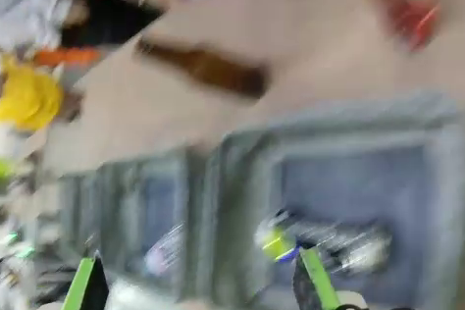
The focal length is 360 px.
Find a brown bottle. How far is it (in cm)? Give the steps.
Position in the image: (212, 69)
Edge pixels: (196, 81), (207, 49)
Span in pixels = √((207 − 196)² + (81 − 49)²) = 34 px
Real span ≈ 4.3 cm
Distance = focal length × real span ÷ span in pixels = 360 × 4.3 ÷ 34 = 45.5 cm
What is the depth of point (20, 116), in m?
2.249
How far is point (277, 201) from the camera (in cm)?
43.9
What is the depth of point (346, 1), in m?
0.378
